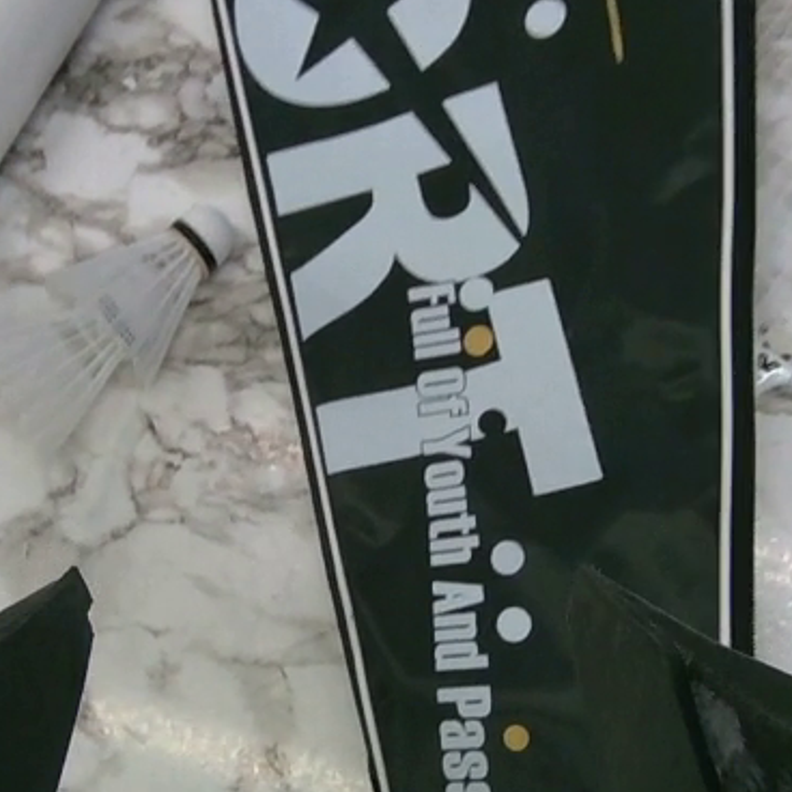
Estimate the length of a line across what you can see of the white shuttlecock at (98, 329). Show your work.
Physical size ≈ 13.5 cm
Opposite edges: (2, 399), (234, 232)
Apparent size = √((234 − 2)² + (399 − 232)²) = 286 px
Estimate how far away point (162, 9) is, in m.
0.401
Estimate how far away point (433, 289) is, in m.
0.339
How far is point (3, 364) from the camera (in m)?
0.394
